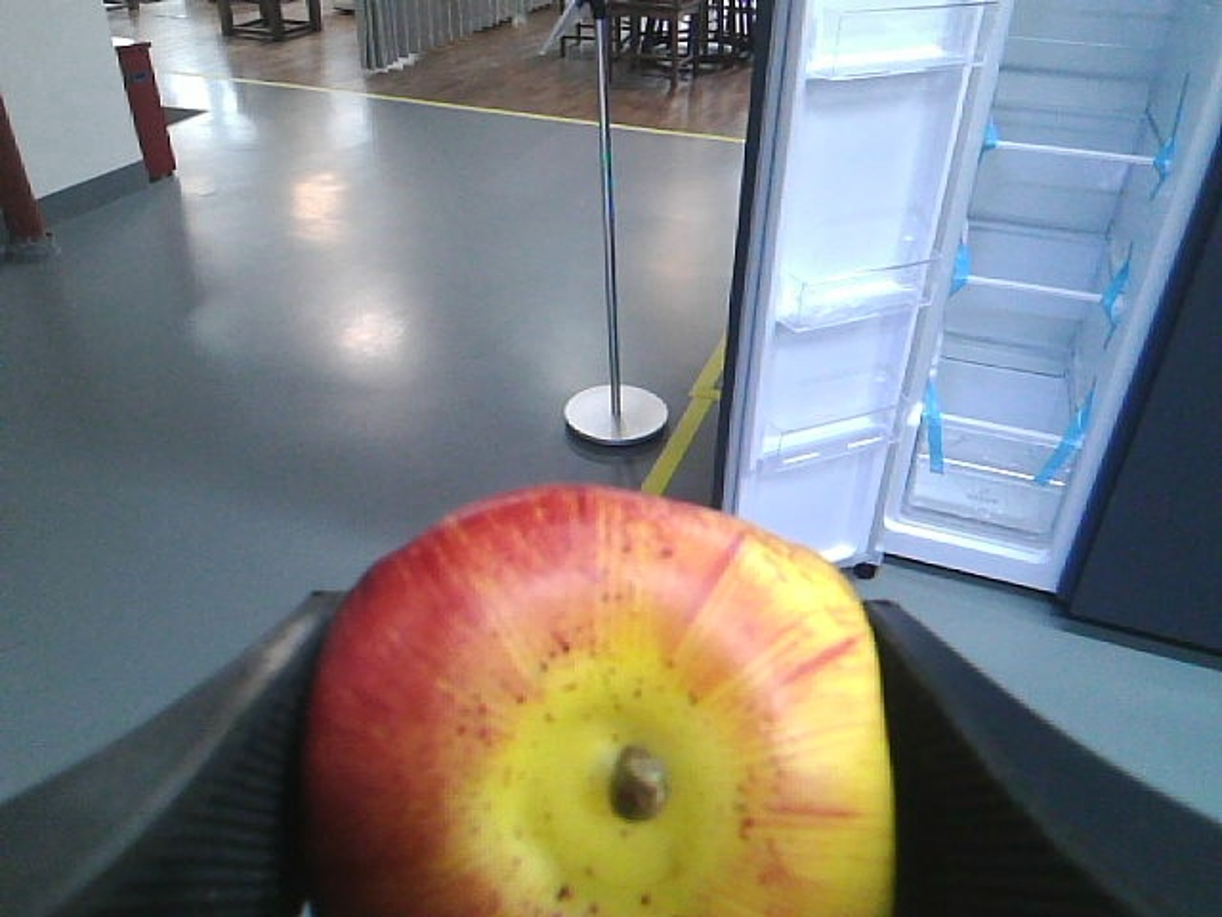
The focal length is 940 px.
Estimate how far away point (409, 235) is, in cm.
360.7
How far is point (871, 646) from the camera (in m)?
0.102
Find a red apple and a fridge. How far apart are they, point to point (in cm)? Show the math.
Red apple: pixel (602, 717), depth: about 9.5 cm
Fridge: pixel (1051, 325), depth: about 208.2 cm
Difference across the image: about 100.6 cm
Depth difference = 208.2 - 9.5 = 198.7 cm
Straight-line distance = sqrt(difference across the image^2 + depth difference^2) = sqrt(100.6^2 + 198.7^2) = 222.7 cm
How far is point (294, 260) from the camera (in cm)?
338.9
